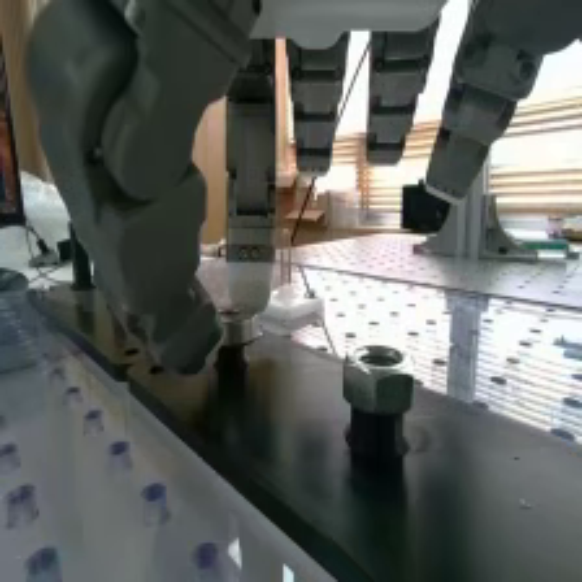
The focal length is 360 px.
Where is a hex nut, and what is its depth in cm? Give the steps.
Location: (378, 380)
Edges: (378, 346), (378, 414)
Span in pixels = 414 - 346 = 68 px
Real span ~ 1.8 cm
Distance = focal length * real span / span in pixels = 360 * 1.8 / 68 = 9.5 cm
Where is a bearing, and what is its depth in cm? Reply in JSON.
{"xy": [237, 331], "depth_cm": 13.9}
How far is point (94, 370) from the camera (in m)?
0.162
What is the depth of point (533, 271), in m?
0.362
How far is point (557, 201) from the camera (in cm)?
205.1
